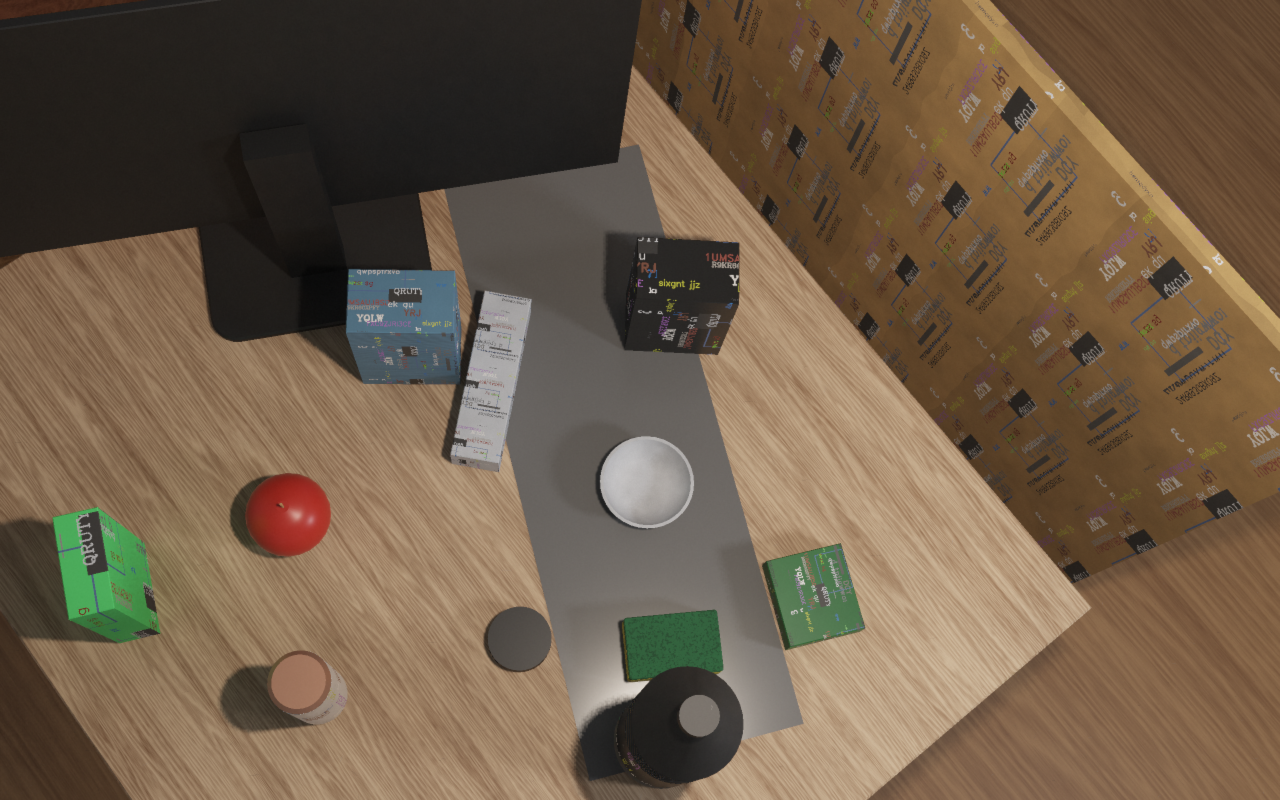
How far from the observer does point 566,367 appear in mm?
1486

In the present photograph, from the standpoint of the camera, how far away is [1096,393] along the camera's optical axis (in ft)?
4.962

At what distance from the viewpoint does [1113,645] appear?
2.207 m

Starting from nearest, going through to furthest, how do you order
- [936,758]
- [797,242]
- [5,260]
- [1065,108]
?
[1065,108], [5,260], [797,242], [936,758]

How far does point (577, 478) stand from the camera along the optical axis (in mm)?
1456

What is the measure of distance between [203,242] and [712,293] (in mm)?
518

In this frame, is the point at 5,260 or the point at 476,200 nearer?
the point at 476,200

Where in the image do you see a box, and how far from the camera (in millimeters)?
(404, 326), 1318 millimeters

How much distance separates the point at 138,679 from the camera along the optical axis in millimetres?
1372

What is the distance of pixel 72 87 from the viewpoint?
3.645 ft

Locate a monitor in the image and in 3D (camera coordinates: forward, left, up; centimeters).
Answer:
(295,130), at (123.2, 28.4, 22.2)

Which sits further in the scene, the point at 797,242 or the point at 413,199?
the point at 797,242

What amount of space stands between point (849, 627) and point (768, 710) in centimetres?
10.9

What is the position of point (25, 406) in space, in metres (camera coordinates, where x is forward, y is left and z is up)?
(1.434, 0.589, -0.006)

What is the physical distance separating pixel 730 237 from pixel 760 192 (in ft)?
1.277

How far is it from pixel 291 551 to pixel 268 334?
22.8cm

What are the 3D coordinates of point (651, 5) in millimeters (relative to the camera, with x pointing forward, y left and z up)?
(1836, -14, 484)

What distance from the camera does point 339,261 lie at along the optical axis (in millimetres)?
1464

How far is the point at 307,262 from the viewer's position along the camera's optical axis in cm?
145.0
